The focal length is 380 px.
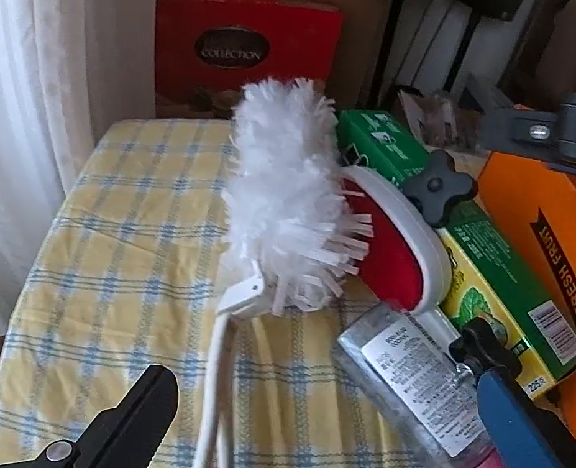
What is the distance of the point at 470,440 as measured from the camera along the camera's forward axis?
0.455ft

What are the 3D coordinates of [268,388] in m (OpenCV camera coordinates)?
(-0.010, 0.075, 0.177)

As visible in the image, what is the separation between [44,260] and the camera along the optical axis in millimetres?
214

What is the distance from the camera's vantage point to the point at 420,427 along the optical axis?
15.0 cm

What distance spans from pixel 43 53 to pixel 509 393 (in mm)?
351

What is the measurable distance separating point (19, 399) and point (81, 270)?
0.290ft

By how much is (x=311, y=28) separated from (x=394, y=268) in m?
0.459

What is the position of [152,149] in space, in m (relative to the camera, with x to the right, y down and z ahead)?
(-0.114, -0.071, 0.303)

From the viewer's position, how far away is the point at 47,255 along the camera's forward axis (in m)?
0.217

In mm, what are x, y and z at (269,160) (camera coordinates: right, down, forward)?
(-10, -39, 204)

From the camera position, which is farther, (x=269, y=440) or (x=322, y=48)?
(x=322, y=48)

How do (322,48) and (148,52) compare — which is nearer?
(148,52)

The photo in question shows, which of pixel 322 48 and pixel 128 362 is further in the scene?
pixel 322 48

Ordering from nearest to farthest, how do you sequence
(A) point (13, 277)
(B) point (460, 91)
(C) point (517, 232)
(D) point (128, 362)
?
(D) point (128, 362)
(C) point (517, 232)
(A) point (13, 277)
(B) point (460, 91)

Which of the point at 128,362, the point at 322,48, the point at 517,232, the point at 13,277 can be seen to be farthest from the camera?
the point at 322,48

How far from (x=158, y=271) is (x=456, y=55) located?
976 mm

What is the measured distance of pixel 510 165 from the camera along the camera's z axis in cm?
27.2

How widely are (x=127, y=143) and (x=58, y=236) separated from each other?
0.111 m

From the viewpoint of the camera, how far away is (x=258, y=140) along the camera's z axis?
21.6 centimetres

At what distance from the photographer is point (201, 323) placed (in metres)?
0.200

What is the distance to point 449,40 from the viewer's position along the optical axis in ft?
2.968

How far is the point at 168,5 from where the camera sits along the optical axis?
1.553ft

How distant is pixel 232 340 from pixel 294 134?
11.9 centimetres
